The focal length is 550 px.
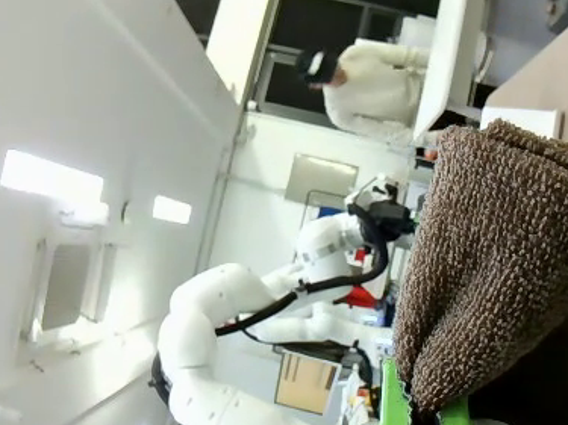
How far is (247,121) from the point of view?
20.737 feet

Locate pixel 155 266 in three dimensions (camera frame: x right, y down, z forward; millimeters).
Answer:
(-1099, 458, 4610)

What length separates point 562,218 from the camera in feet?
0.304

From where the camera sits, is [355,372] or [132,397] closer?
[355,372]

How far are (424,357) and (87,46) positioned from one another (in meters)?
3.025

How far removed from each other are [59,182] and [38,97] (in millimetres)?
531

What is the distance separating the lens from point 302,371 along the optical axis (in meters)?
3.258

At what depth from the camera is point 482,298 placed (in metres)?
0.103

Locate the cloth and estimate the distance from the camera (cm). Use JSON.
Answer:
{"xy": [565, 291], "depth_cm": 9.6}

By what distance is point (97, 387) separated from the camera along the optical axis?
12.197ft

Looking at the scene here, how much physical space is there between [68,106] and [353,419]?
2166 mm

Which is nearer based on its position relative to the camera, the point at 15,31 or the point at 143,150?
the point at 15,31

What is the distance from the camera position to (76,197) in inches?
118.79

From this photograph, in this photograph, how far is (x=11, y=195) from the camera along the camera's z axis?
2.359 m

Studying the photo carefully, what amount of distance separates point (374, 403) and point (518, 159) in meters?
2.492

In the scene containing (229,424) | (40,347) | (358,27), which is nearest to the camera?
(229,424)

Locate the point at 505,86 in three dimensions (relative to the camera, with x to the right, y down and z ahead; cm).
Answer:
(42.1, -24.4, 98.5)

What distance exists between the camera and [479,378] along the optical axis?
0.105 m
